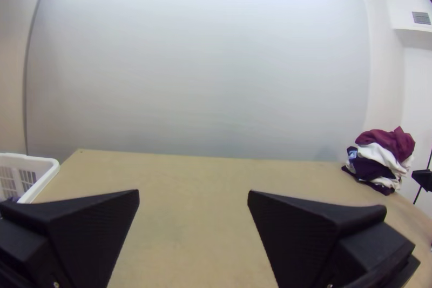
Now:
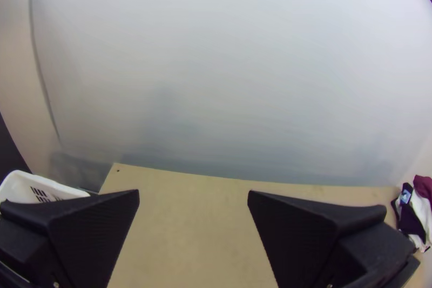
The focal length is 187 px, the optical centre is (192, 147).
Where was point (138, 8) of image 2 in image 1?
[111, 25]
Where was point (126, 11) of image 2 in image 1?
[103, 26]
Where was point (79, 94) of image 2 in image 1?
[52, 90]
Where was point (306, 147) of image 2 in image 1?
[240, 129]
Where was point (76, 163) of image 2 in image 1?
hidden
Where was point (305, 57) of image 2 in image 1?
[224, 54]
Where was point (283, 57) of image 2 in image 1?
[208, 55]
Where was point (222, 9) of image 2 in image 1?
[166, 26]
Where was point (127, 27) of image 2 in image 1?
[101, 37]
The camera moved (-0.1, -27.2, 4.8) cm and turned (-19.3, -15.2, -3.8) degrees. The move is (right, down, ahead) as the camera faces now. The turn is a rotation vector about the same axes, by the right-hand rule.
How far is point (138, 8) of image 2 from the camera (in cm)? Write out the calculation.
In image 1: (111, 25)
Lens distortion: too large to triangulate
Estimated depth ≈ 34.5 cm
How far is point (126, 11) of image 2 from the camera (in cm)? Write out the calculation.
In image 1: (103, 26)
Lens distortion: too large to triangulate
Estimated depth ≈ 34.9 cm
